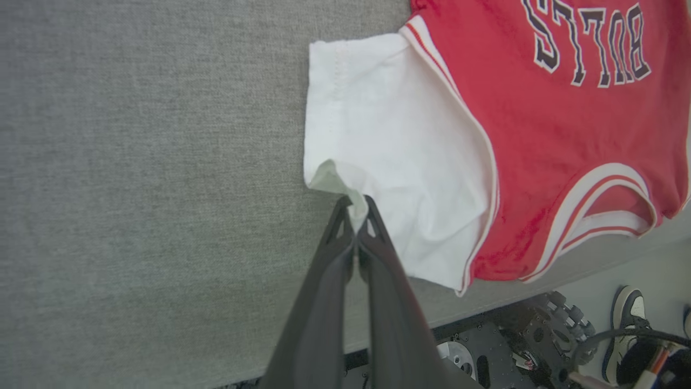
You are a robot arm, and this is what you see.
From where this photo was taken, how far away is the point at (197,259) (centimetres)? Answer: About 12.3 centimeters.
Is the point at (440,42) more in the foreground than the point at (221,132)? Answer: No.
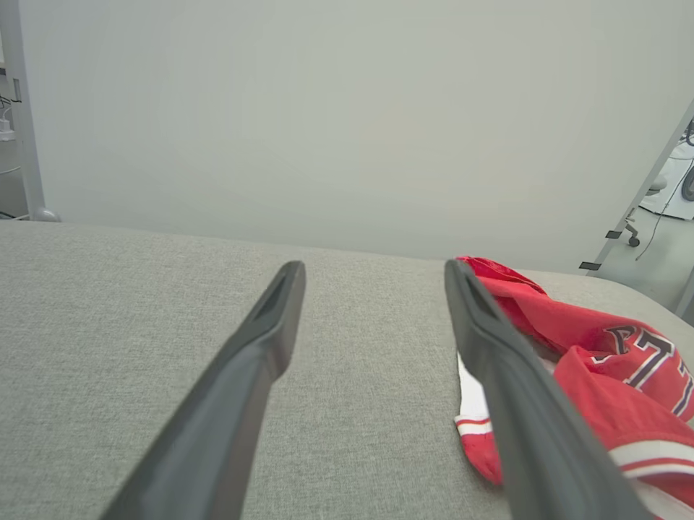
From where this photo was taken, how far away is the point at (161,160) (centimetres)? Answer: About 59.3 centimeters.
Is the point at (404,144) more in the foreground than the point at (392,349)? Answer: No.
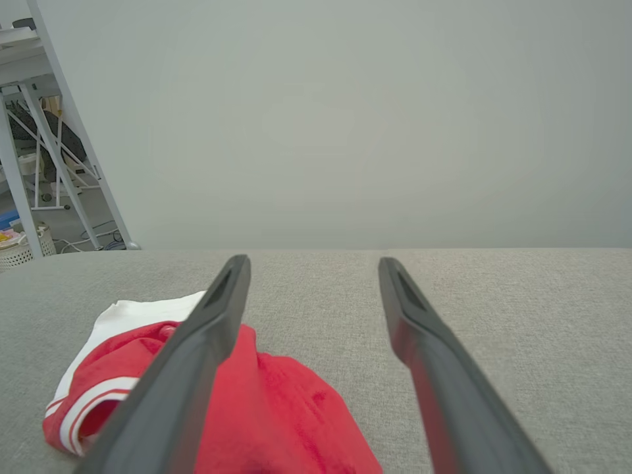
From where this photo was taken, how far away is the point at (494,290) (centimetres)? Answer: About 34.0 centimeters.
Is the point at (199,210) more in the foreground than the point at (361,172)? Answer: No.
